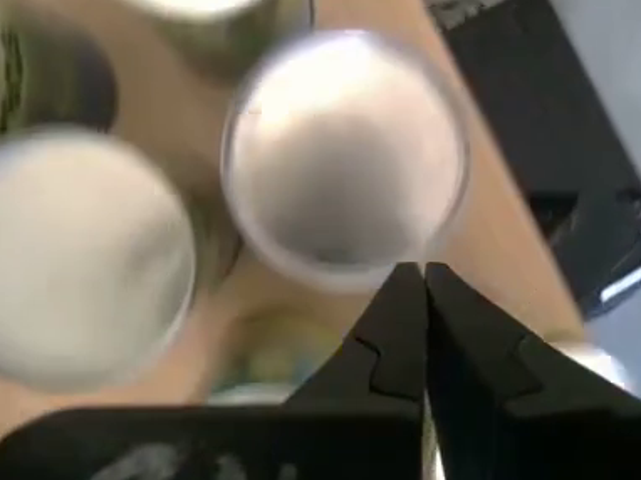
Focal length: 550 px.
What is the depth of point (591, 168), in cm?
77.5
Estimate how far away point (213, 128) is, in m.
0.24
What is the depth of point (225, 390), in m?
0.24
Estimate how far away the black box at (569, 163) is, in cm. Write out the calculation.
Physical size ≈ 45.4 cm
Opposite edges: (491, 6), (633, 289)
Size in the image = sqrt((633 - 491)^2 + (289 - 6)^2) = 317 px
Depth = focal length * physical size / size in the image = 550 * 45.4 / 317 = 78.8 cm
